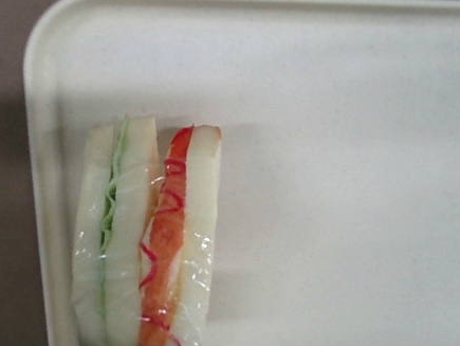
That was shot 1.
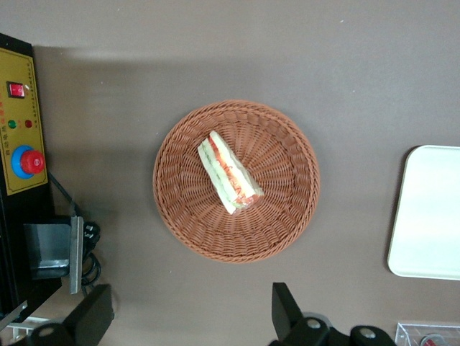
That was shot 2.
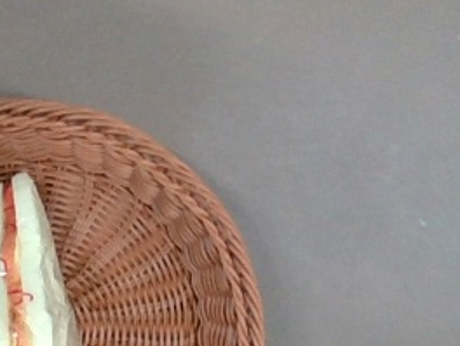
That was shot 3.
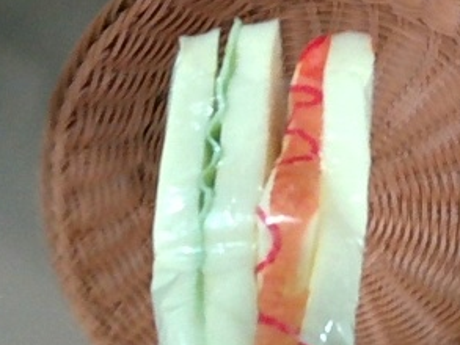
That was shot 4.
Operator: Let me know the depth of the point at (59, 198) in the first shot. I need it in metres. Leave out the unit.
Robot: 0.19
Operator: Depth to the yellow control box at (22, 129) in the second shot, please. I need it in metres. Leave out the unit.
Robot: 0.48
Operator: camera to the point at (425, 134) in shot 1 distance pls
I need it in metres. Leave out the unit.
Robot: 0.21
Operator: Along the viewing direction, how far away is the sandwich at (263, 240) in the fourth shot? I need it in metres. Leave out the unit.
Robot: 0.13
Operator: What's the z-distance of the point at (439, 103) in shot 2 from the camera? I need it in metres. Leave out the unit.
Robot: 0.50
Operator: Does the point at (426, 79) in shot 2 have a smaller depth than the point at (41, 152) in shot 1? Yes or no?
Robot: no
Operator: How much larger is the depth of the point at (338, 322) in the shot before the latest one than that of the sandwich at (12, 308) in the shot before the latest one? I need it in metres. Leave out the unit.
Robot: 0.13
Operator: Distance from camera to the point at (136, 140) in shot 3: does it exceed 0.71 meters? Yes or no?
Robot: no
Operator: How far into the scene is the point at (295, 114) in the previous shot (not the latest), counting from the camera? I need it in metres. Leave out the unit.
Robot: 0.46
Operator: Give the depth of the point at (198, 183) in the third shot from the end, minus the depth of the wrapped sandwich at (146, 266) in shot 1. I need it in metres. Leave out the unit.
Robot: 0.41
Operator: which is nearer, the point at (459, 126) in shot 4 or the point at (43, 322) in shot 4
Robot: point at (459, 126) in shot 4
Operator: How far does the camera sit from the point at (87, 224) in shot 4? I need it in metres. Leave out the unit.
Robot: 0.36
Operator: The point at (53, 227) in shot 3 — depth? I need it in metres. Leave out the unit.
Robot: 0.42
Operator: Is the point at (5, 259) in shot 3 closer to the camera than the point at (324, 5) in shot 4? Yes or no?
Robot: no
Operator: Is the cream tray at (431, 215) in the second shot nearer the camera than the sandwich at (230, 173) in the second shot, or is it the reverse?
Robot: sandwich
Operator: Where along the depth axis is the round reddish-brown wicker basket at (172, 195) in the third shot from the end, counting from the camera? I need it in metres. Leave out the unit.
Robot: 0.53
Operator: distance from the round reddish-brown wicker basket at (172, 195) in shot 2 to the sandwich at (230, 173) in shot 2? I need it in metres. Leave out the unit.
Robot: 0.15
